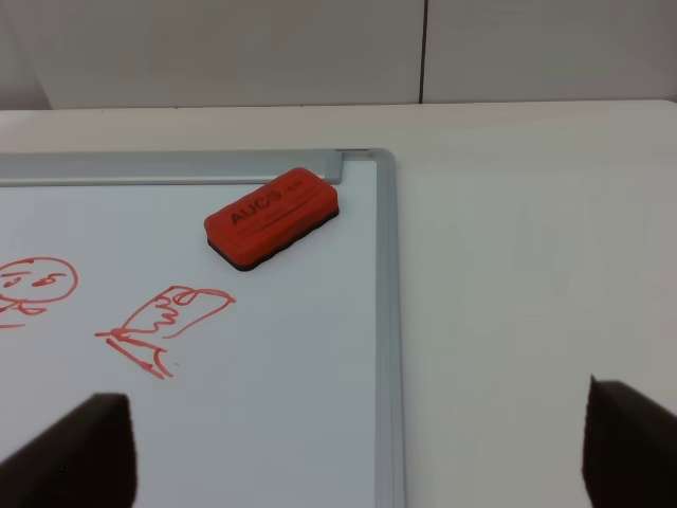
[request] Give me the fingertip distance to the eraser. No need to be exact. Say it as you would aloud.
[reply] forty-one centimetres
